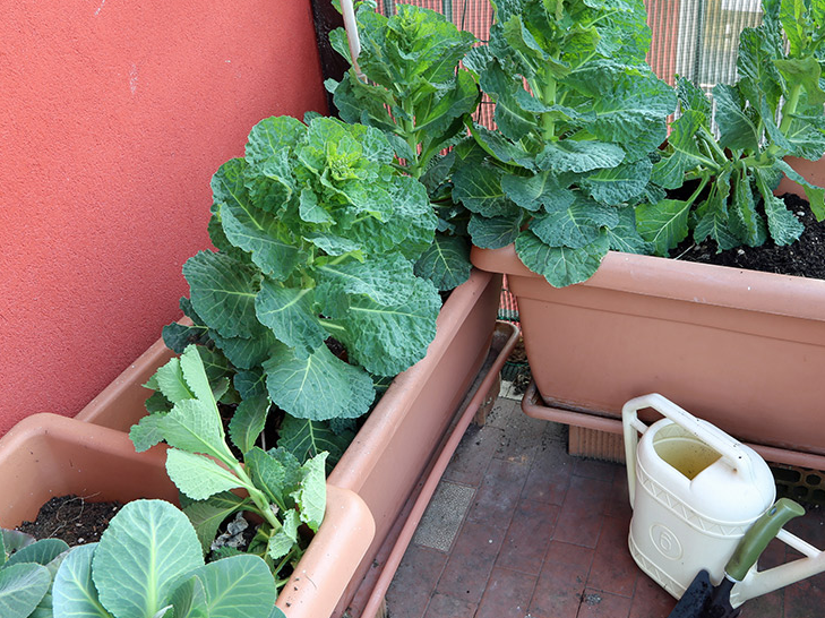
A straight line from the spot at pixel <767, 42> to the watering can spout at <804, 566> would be 85 centimetres long.
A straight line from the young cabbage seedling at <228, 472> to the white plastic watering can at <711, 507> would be 73 centimetres long.
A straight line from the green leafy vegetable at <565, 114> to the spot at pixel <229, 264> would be 56 centimetres long.
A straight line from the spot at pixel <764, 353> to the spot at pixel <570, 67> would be 57 centimetres long.
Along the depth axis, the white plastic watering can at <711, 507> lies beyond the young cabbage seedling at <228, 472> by 25 centimetres.
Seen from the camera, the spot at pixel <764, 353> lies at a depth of 148 centimetres.
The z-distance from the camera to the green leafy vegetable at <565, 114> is 140 centimetres.
